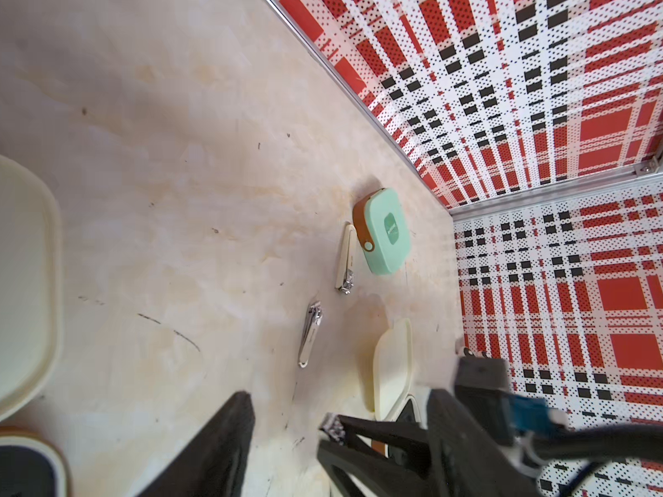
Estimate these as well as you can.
Distance from camera: which is greater, the spot at (549, 241) or the spot at (282, 136)?
Answer: The spot at (549, 241).
nearer the camera? the spot at (263, 419) or the spot at (496, 109)
Answer: The spot at (263, 419).
How far into the scene is the spot at (128, 228), counting from the camera?
Answer: 176 mm.
What is the Euclidean distance between the spot at (263, 419) and the spot at (282, 136)?
Answer: 251 mm.
farther from camera: the spot at (413, 337) or the spot at (470, 466)?
Answer: The spot at (413, 337).
What is the distance between the spot at (496, 109) and the spot at (470, 466), measured point to point?
Answer: 608 mm.
Measure the straight-line distance from the spot at (549, 241) to the spot at (413, 337).
Answer: 518 mm.
